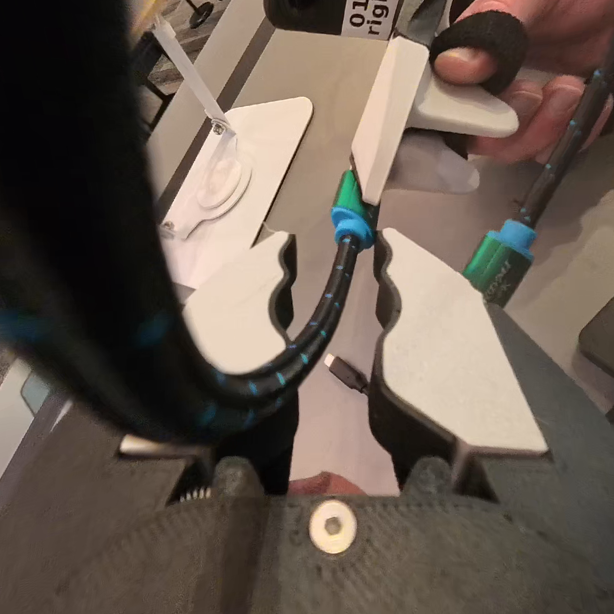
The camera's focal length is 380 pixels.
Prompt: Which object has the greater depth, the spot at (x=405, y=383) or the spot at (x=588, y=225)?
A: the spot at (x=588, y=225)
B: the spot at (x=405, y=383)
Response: A

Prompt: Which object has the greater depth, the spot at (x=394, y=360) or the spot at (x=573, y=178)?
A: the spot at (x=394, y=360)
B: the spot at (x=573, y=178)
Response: B

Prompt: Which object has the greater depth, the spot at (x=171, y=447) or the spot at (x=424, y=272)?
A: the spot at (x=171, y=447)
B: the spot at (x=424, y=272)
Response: B

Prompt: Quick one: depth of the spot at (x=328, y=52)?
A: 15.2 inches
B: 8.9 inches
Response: A

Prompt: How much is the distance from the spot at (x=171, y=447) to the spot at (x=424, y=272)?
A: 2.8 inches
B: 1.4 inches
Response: A

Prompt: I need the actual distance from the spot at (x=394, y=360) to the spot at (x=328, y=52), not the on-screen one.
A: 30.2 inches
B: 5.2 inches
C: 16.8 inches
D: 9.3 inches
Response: C

